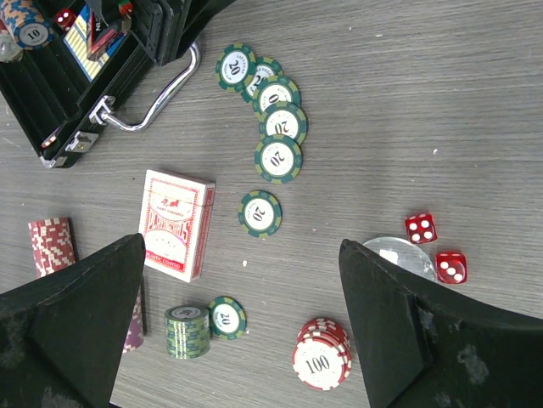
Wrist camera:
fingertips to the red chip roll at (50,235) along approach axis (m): 0.14
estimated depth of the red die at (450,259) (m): 0.24
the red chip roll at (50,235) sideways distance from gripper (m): left by 0.21
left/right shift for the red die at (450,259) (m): right by 0.14
